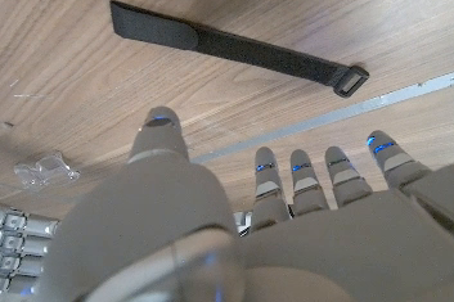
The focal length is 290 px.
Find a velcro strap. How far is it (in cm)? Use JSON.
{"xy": [228, 45], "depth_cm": 21.5}
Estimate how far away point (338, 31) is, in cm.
20.3
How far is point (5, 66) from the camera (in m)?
0.25
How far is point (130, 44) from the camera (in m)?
0.22
